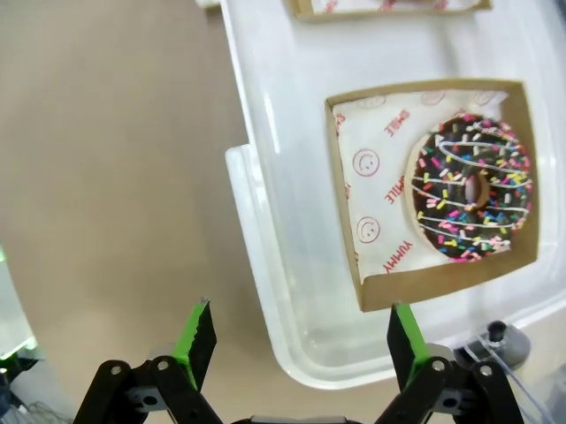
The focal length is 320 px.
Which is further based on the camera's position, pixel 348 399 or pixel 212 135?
pixel 348 399

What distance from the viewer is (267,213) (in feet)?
0.628

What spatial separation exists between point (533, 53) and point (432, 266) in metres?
0.200

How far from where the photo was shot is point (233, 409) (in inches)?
9.84

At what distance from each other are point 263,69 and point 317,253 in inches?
4.89

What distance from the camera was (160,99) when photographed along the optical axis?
0.666 ft

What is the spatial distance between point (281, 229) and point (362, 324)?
91 millimetres

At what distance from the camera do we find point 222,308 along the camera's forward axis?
23.0cm

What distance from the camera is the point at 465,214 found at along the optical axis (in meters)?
0.169

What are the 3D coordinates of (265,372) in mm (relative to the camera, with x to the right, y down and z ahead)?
(-15, 124, 240)

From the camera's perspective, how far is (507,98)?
0.572 ft

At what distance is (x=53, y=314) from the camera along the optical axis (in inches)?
9.40

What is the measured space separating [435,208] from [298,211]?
84 millimetres

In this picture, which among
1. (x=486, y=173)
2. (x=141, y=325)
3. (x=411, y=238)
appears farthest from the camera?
(x=141, y=325)

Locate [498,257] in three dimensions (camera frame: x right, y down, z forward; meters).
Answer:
(0.152, 0.027, 0.191)

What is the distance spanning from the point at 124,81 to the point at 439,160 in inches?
8.65

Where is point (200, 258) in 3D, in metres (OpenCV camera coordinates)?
(-0.060, 0.028, 0.223)

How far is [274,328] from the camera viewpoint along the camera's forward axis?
203mm

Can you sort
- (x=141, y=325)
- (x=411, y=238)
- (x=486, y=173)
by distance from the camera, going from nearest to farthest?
(x=486, y=173), (x=411, y=238), (x=141, y=325)

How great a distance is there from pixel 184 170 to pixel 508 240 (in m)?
0.226

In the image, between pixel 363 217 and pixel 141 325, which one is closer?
pixel 363 217

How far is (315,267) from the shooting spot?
8.25 inches

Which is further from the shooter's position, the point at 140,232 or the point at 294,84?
the point at 140,232
